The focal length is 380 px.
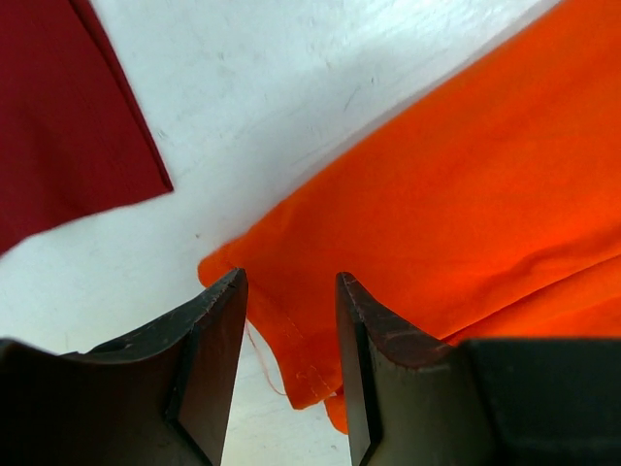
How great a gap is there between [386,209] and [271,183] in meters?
0.053

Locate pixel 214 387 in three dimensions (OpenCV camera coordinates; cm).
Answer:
(-2.2, 3.8, 9.6)

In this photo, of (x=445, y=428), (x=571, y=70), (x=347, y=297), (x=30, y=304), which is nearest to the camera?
(x=445, y=428)

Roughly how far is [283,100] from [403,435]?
0.138 metres

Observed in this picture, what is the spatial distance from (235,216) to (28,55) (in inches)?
4.55

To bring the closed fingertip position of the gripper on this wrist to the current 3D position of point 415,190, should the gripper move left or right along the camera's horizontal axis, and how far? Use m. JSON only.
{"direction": "right", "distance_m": 0.053}

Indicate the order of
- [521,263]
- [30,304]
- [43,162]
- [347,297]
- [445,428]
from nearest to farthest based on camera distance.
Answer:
1. [445,428]
2. [347,297]
3. [521,263]
4. [43,162]
5. [30,304]

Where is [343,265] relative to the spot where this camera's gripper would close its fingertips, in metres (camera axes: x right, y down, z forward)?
(0.025, -0.003, 0.034)

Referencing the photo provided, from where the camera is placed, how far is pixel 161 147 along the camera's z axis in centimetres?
17.9

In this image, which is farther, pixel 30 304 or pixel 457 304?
pixel 30 304

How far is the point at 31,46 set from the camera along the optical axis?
0.545ft

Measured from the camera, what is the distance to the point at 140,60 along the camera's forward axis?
165mm

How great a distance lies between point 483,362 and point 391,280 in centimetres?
15.1

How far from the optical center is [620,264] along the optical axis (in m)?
0.155

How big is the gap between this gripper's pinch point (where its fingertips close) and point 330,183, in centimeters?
4.8

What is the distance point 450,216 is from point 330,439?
16.0 centimetres

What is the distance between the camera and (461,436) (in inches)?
1.34

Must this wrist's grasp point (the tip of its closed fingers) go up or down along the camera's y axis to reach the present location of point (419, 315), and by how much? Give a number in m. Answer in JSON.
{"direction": "down", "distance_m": 0.021}

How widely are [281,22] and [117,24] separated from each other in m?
0.072

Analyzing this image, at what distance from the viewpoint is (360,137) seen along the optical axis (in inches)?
6.27

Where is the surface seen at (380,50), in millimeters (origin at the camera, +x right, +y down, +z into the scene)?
(30, -71, 144)

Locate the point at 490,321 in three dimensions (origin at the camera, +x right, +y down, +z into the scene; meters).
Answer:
(0.088, 0.040, 0.177)

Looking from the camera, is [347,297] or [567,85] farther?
[567,85]

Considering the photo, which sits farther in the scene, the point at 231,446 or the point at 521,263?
the point at 231,446

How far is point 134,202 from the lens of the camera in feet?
0.631

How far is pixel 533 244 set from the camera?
16.0cm

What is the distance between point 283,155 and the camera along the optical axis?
169 mm
